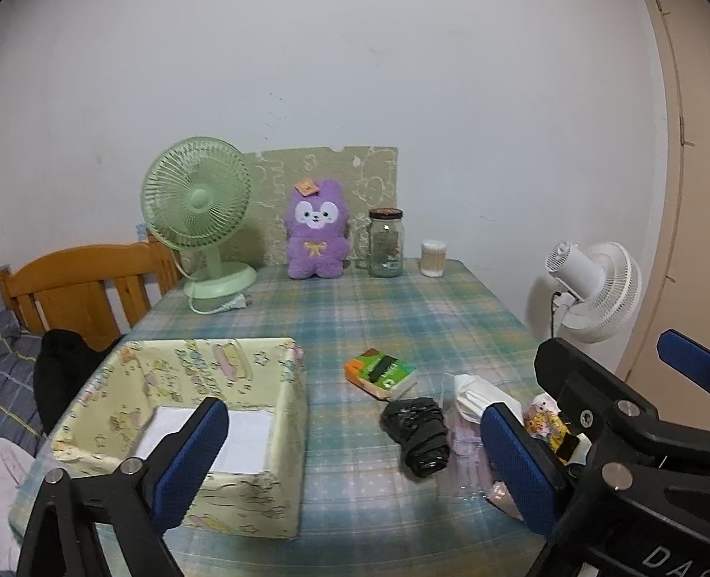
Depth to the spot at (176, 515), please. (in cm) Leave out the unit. 5.7
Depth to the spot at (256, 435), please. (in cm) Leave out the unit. 27.7
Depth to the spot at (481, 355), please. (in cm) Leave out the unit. 40.8
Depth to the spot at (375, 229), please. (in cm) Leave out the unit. 64.3
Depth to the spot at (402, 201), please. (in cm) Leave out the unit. 73.0
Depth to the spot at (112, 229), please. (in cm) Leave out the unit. 67.0
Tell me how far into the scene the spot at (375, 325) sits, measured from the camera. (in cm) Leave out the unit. 48.9
